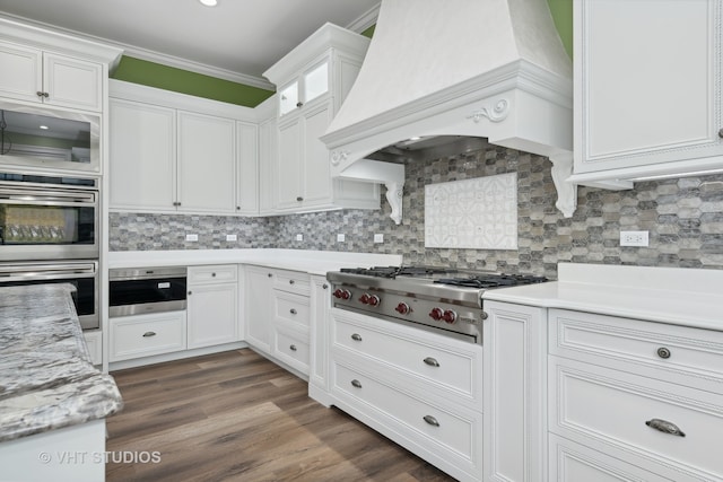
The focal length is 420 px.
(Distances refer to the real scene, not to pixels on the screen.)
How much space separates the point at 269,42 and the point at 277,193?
56.5 inches

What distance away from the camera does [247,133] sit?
4605mm

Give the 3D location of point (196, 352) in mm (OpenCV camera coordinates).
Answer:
(-1588, 1073, 4078)

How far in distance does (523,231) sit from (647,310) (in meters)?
1.07

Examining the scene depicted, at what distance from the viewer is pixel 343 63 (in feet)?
10.9

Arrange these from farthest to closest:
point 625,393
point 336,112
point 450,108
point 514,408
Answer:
point 336,112
point 450,108
point 514,408
point 625,393

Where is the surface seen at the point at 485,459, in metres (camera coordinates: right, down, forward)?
(0.53, 0.94, 1.83)

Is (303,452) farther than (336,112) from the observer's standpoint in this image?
No

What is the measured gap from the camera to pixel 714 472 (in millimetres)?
1268

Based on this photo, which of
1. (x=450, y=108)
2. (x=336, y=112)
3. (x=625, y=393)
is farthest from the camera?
(x=336, y=112)

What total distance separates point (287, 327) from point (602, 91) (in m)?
2.69

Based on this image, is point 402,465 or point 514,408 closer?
point 514,408

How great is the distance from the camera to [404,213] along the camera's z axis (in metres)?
3.23

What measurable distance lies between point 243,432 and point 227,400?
1.81 ft

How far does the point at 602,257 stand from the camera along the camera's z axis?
82.2 inches

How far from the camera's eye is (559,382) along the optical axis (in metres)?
1.62

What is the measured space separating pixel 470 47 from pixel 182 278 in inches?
123

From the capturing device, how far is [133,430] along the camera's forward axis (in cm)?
252

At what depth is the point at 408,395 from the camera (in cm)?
221

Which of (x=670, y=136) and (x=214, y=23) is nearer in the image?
(x=670, y=136)

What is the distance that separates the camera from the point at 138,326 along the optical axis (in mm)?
3727

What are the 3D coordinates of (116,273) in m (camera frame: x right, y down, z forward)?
(-2.07, 0.28, 3.60)

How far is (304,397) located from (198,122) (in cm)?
292
